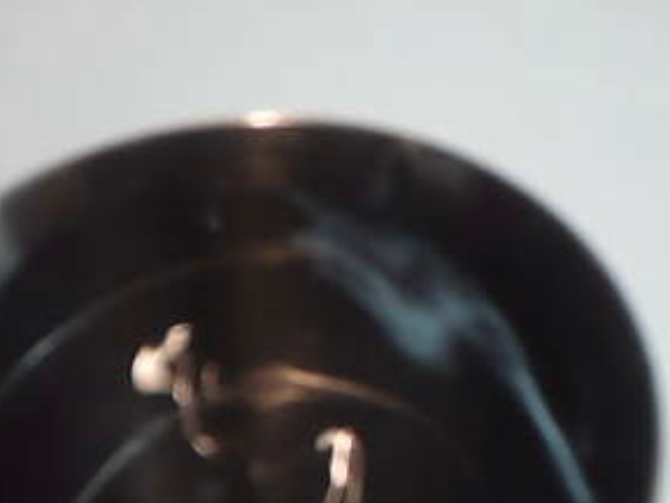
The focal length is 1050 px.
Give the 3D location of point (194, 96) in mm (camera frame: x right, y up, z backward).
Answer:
(-40, 44, -304)

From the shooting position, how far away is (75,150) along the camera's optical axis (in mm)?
289

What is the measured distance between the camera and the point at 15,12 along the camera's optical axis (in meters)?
0.328

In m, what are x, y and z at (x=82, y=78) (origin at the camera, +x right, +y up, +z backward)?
(-0.071, 0.049, -0.308)

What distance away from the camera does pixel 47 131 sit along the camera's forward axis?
29.4 cm

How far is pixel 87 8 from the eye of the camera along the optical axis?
330 mm

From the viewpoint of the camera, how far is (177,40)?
320 millimetres

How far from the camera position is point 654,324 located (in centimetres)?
24.8

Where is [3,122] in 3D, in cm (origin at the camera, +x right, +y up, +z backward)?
(-8.9, 3.5, -29.6)

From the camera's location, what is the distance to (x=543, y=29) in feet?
1.068

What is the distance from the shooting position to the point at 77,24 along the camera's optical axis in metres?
0.325

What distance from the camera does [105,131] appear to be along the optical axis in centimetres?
29.4
